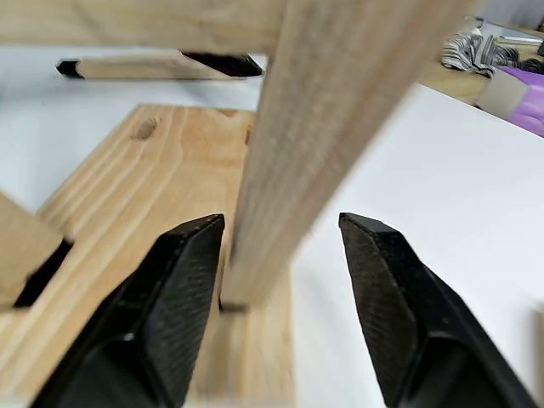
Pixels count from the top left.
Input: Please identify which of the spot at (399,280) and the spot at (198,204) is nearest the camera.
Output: The spot at (399,280).
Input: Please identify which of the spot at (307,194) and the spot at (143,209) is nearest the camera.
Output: The spot at (307,194).
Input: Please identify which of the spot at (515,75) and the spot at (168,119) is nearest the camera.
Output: The spot at (168,119).
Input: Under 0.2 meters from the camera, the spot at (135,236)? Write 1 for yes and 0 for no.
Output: 1
